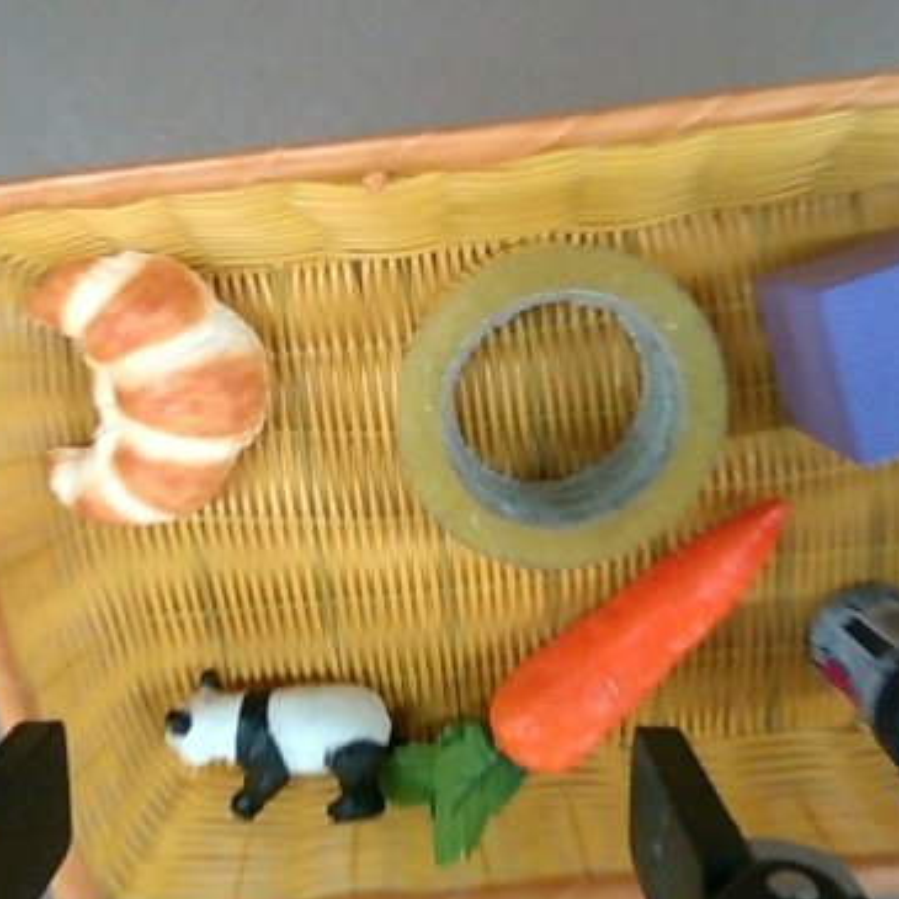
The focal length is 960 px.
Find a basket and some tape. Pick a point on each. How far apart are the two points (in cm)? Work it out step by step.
Basket: pixel (316, 572), depth ≈ 38.6 cm
Tape: pixel (602, 511), depth ≈ 33.6 cm
Difference across the image ≈ 10.9 cm
Depth difference = 38.6 - 33.6 = 5.0 cm
Total distance = √(difference across the image² + depth difference²) = √(10.9² + 5.0²) = 12.0 cm
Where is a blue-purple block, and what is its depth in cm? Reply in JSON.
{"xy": [897, 331], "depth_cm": 30.1}
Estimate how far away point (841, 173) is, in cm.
33.8
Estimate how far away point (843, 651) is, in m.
0.355
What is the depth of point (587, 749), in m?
0.360
